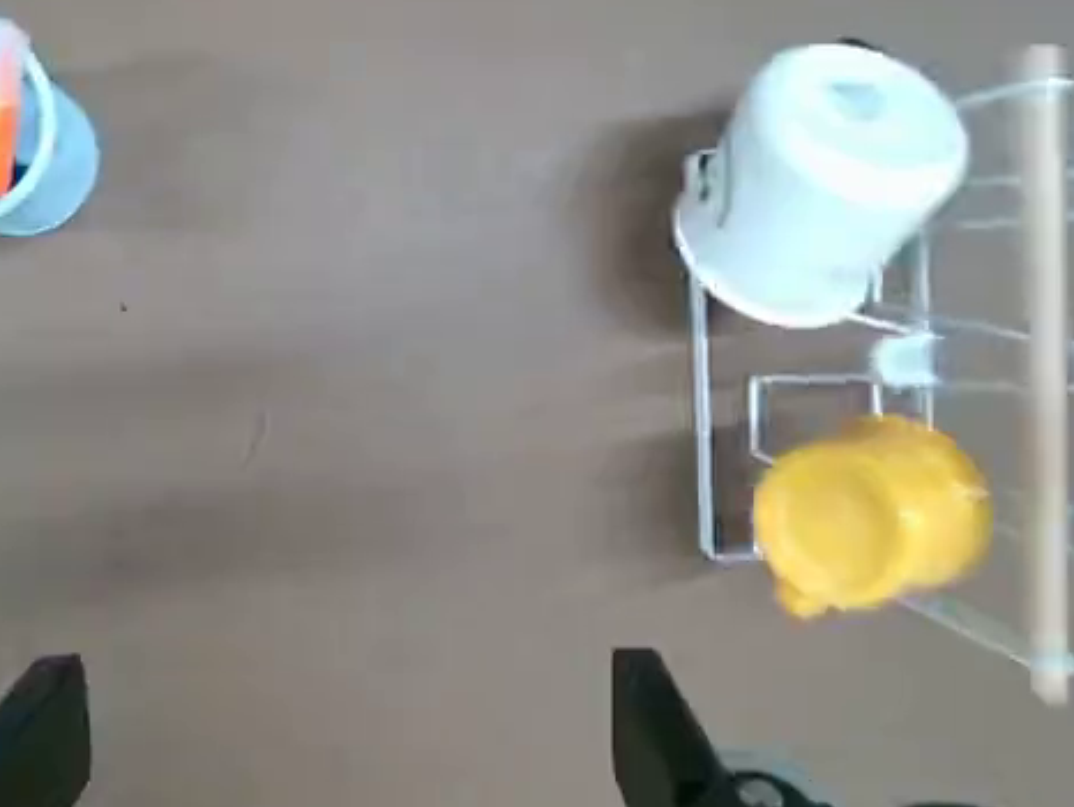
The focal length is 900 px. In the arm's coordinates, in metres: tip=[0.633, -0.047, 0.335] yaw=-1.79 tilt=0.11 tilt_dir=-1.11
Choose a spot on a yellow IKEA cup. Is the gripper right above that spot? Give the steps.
Yellow IKEA cup: at (872, 513)
Spot straight below the gripper: (340, 416)
Offset right in the image ~ 0.204 m
Offset up in the image ~ -0.021 m
Image right, in the arm's axes = (cos(yaw), sin(yaw)) = (cos(-1.79), sin(-1.79)) = (-0.217, -0.976)
Image up, in the arm's axes = (-sin(yaw), cos(yaw)) = (0.976, -0.217)
Move = offset right * image right + offset up * image up = 0.204 * (-0.217, -0.976) + (-0.021) * (0.976, -0.217) = (-0.065, -0.195) m
Goal = tip + move = (0.633, -0.047) + (-0.065, -0.195) = (0.568, -0.242) m
Distance to move = sqrt((-0.065)**2 + (-0.195)**2) = 0.206 m
Lined up (within 0.02 m)? 0.206 >= 0.02, so no
